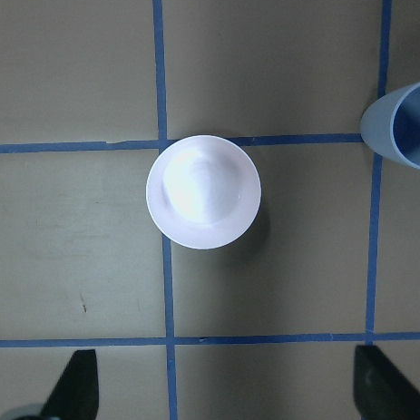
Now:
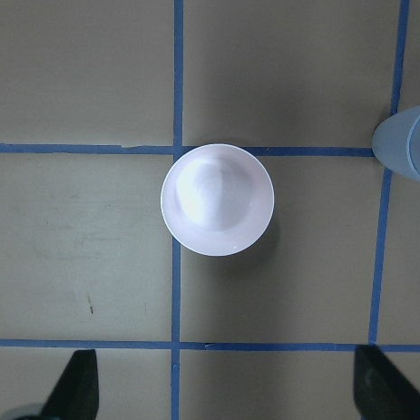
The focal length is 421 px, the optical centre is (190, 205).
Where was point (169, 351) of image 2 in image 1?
[164, 347]
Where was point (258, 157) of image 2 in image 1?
[244, 147]
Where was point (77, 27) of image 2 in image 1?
[56, 24]
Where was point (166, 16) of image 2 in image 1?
[145, 9]
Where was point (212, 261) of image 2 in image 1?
[203, 254]
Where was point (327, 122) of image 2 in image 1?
[314, 108]
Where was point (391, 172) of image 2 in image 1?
[381, 157]
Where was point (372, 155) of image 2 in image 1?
[361, 140]
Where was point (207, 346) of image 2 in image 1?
[202, 340]
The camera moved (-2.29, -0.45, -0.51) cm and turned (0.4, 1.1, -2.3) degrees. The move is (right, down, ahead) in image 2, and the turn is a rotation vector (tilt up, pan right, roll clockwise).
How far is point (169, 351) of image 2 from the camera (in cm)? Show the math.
Match in image 1: (164, 347)
Lens distortion: small
With the camera's turn undone = (164, 347) rotated by (-0.4, -1.1, 2.3) degrees = (150, 349)
Shift in x = 150 − 169 = -19 px
Pixels from centre = 150 − 190 = -40 px
Depth = (focal length × move right − pixels from centre × move ahead) ÷ shift = (421 × (-2.29) − (-40) × (-0.51)) ÷ (-19) = (-964.09 − 20.4) ÷ (-19) = -984.49 ÷ (-19) = 51.8 cm
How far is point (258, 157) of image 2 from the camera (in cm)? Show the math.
Match in image 1: (244, 147)
Lens distortion: small
With the camera's turn undone = (244, 147) rotated by (-0.4, -1.1, 2.3) degrees = (238, 152)
Shift in x = 238 − 258 = -20 px
Pixels from centre = 238 − 190 = 48 px
Depth = (focal length × move right − pixels from centre × move ahead) ÷ shift = (421 × (-2.29) − 48 × (-0.51)) ÷ (-20) = (-964.09 − (-24.48)) ÷ (-20) = -939.61 ÷ (-20) = 47.0 cm
